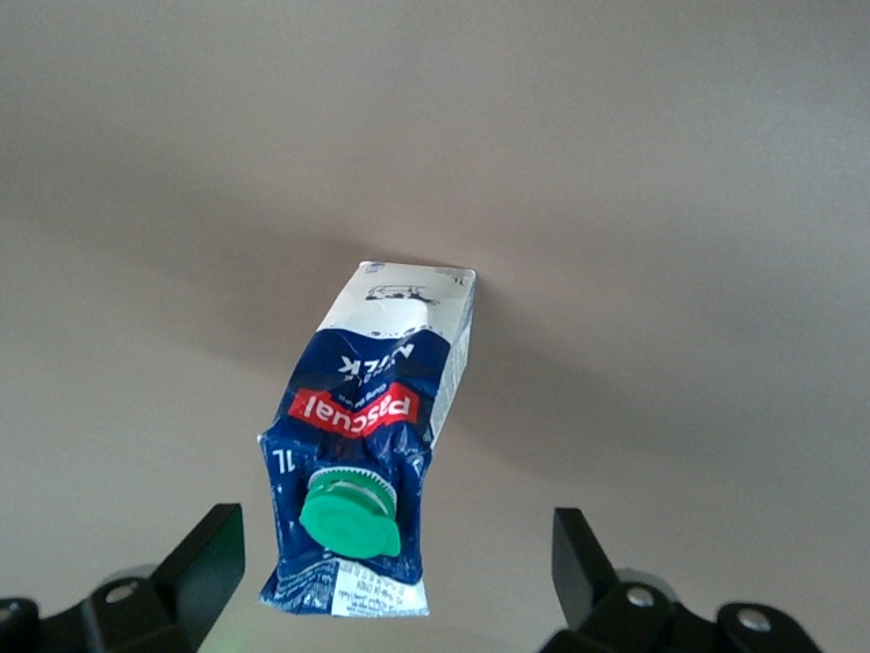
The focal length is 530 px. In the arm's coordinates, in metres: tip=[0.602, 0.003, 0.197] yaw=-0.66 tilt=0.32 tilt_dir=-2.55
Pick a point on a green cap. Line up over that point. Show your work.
Green cap: at (352, 516)
Spot straight below the gripper: (408, 498)
Gap right in the picture ≈ -0.017 m
Gap up in the picture ≈ -0.001 m
Picture right, in the arm's axes = (cos(yaw), sin(yaw)) = (cos(-0.66), sin(-0.66)) = (0.790, -0.613)
Picture up, in the arm's axes = (-sin(yaw), cos(yaw)) = (0.613, 0.790)
Move = gap right × picture right + gap up × picture up = -0.017 × (0.790, -0.613) + (-0.001) × (0.613, 0.790) = (-0.014, 0.010) m
Target = tip + move = (0.602, 0.003) + (-0.014, 0.010) = (0.588, 0.013) m
Distance to move = √((-0.014)² + 0.010²) = 0.017 m
Already lined up (within 0.02 m)? 0.017 < 0.02, so yes
